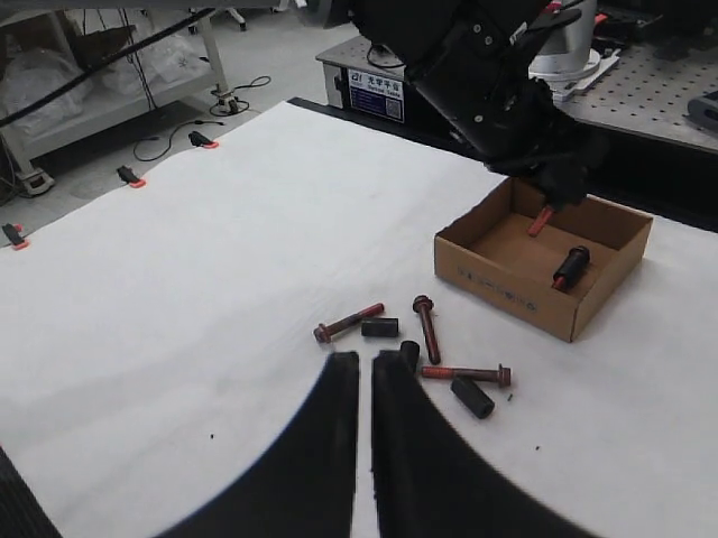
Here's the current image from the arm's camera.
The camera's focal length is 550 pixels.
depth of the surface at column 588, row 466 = 39.1 centimeters
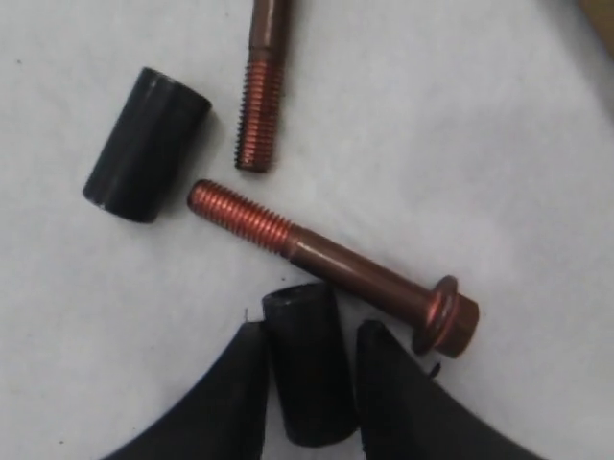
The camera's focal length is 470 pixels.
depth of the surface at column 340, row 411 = 10.7 centimeters
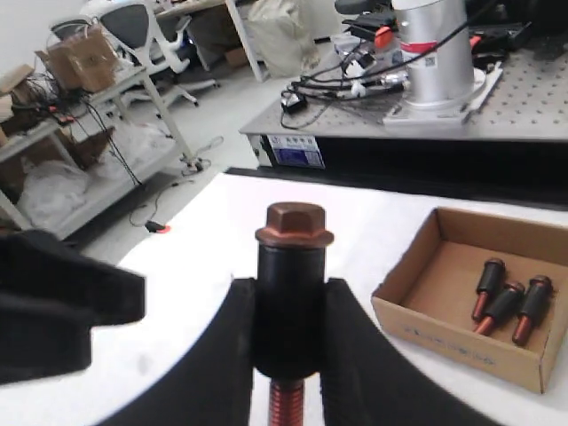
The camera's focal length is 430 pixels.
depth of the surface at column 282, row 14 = 344.9 centimeters
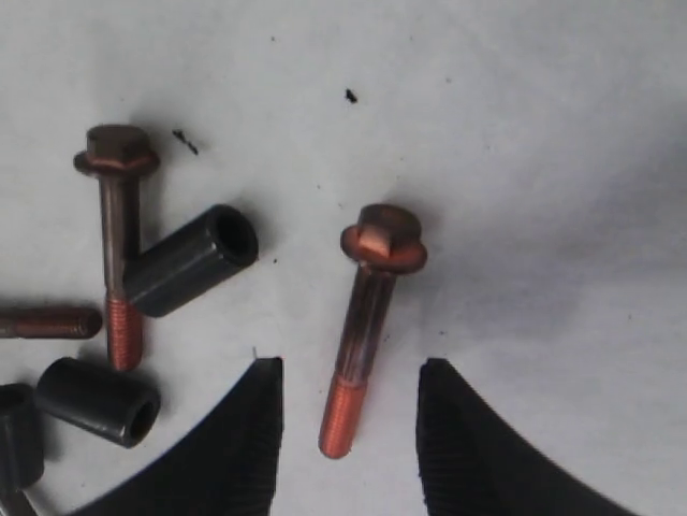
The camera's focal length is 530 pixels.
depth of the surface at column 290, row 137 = 13.0 centimeters
